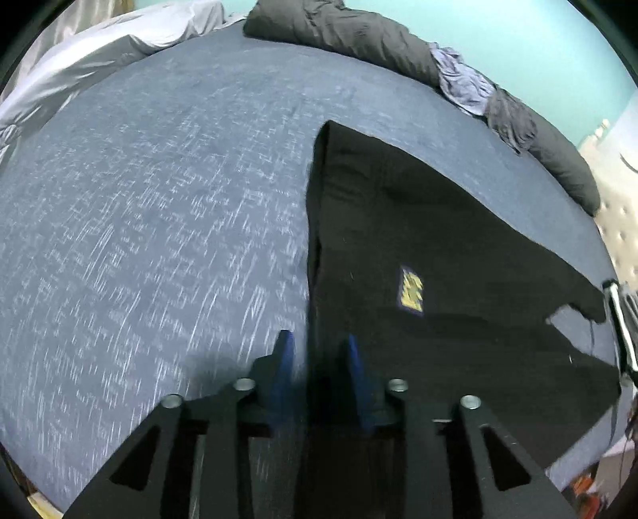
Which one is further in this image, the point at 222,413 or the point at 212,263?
the point at 212,263

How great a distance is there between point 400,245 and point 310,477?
18.5 centimetres

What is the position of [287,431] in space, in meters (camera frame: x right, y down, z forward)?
(-0.018, 0.096, 0.123)

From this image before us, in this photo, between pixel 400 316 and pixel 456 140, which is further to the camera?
pixel 456 140

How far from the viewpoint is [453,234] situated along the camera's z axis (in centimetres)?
22.1

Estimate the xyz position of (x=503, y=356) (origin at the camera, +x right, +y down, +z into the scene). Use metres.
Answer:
(0.168, 0.078, 0.165)

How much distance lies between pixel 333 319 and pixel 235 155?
7.22 inches

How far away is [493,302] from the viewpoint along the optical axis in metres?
0.200

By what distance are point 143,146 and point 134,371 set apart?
230mm

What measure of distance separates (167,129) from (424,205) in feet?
0.989

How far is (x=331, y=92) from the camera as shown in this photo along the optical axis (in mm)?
359

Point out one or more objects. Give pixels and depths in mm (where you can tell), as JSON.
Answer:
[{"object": "pale sheet", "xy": [99, 55]}, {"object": "tufted headboard", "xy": [622, 223]}, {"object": "rolled dark grey duvet", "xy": [359, 36]}, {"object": "blue bedspread", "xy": [159, 223], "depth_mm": 160}, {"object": "small yellow label", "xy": [410, 289], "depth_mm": 177}, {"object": "lilac cloth", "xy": [462, 86], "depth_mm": 521}]

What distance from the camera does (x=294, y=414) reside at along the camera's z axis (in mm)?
129

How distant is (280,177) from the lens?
214 millimetres

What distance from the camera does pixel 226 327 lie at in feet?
0.469

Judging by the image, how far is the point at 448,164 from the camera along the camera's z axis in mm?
327

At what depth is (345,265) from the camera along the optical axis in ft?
0.553

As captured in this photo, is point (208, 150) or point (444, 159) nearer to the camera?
point (208, 150)
